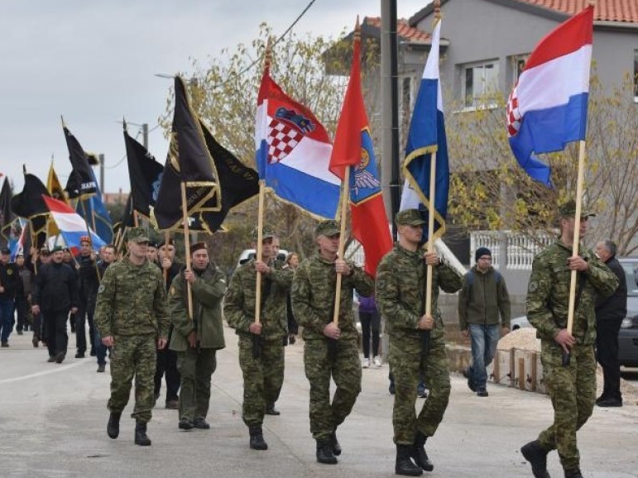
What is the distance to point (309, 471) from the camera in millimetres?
10175

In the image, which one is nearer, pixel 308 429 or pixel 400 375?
pixel 400 375

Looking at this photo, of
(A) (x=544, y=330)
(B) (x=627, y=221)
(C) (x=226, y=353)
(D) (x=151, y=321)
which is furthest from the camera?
(B) (x=627, y=221)

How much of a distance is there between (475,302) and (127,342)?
240 inches

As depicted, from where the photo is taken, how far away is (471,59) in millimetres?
38018

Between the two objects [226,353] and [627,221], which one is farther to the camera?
[627,221]

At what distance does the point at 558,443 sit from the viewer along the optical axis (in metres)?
9.22

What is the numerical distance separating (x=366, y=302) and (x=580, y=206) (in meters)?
10.7

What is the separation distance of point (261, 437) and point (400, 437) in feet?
6.30

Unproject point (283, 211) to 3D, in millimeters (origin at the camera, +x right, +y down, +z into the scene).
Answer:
(-920, -717, 35332)

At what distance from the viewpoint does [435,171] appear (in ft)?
35.7

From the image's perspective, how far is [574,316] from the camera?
30.8ft

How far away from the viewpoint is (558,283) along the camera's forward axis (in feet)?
30.9

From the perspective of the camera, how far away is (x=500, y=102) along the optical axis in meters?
27.5

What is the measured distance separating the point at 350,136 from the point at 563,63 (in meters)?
1.99

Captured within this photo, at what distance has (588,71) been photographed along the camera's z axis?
10.4m

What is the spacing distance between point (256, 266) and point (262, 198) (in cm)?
62

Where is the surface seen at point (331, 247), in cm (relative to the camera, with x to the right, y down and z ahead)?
(10, 7, 1082)

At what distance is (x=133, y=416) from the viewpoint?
11716 millimetres

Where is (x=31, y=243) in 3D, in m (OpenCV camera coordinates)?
(-6.28, 0.10, 29.70)

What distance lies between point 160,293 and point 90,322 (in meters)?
8.60

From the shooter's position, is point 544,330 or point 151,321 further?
point 151,321

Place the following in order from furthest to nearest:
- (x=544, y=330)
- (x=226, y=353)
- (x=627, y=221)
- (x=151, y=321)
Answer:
(x=627, y=221) → (x=226, y=353) → (x=151, y=321) → (x=544, y=330)
